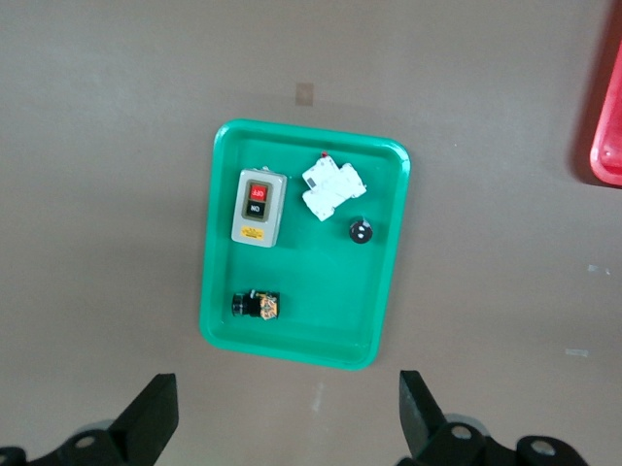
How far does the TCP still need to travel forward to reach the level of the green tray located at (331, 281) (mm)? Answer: 389 millimeters
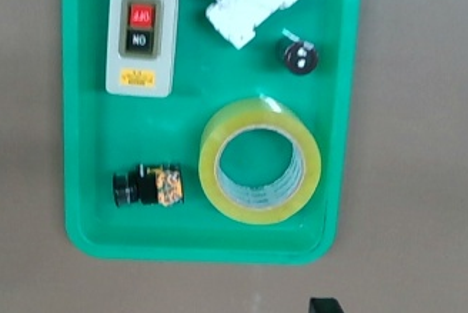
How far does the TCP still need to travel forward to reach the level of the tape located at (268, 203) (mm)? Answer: 349 millimeters
